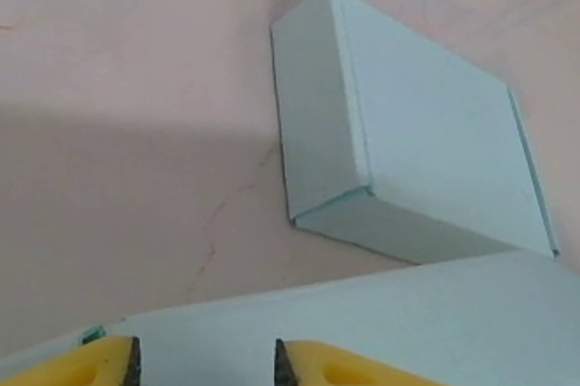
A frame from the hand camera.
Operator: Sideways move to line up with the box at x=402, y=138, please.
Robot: 83 mm to the right
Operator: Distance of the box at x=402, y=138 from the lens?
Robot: 292 mm
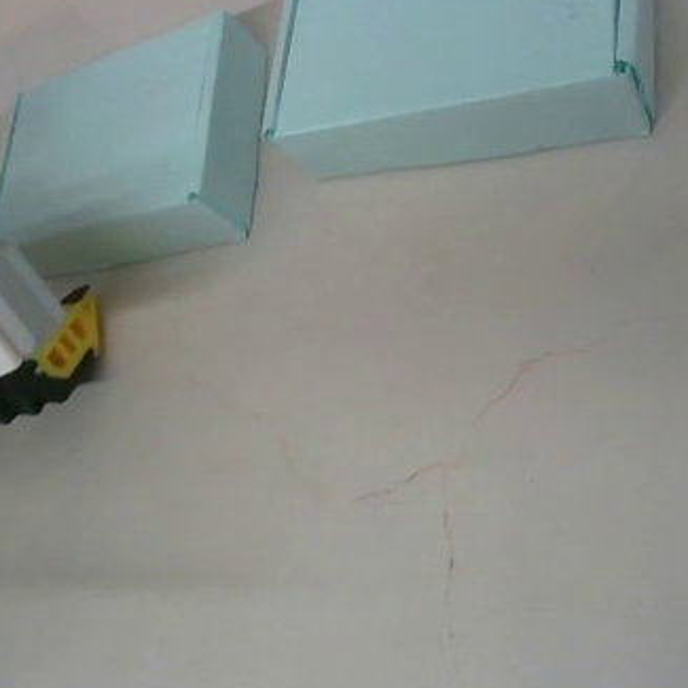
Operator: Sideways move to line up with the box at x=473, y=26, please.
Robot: 56 mm to the right
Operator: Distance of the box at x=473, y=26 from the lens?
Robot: 315 mm
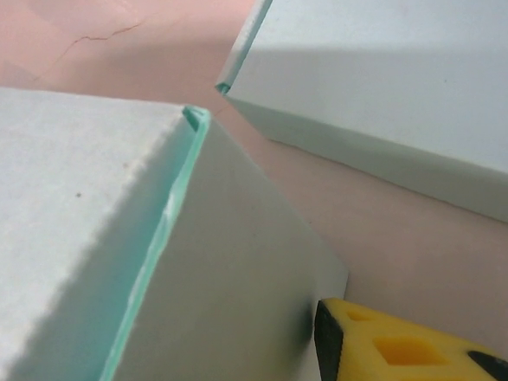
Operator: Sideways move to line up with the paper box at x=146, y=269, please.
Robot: 14 mm to the left
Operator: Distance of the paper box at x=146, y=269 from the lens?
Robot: 44 mm
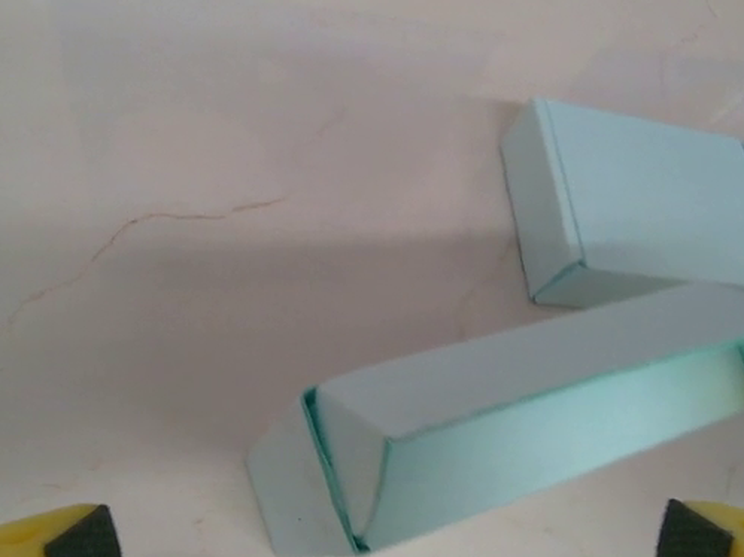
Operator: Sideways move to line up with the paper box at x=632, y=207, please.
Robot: 126 mm to the right
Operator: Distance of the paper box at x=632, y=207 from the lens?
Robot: 298 mm
